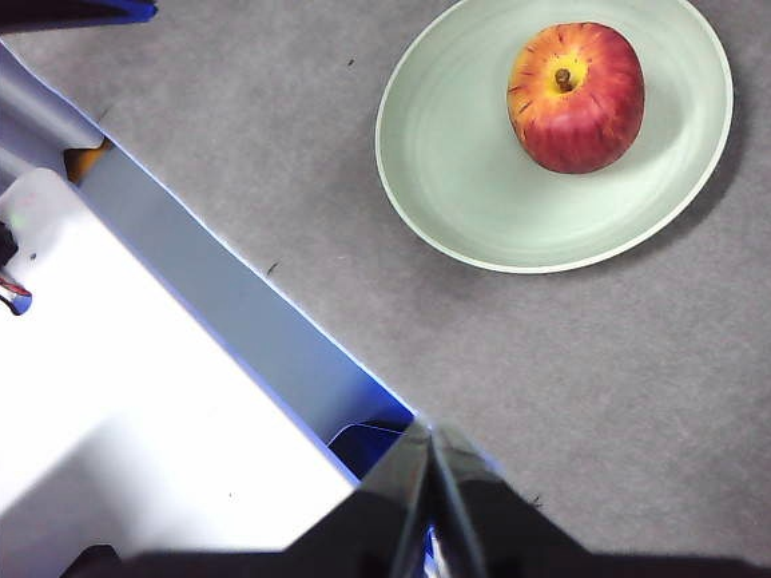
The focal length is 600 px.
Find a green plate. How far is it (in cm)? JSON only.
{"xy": [454, 161], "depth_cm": 37.4}
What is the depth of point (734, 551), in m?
0.274
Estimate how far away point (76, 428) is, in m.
0.405
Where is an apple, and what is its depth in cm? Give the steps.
Location: (575, 97)
Endpoints: (508, 98), (643, 98)
Apparent size = 643 - 508 = 135 px
True size ≈ 6.6 cm
Depth = focal length · true size / apparent size = 600 · 6.6 / 135 = 29.3 cm
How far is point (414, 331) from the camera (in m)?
0.350
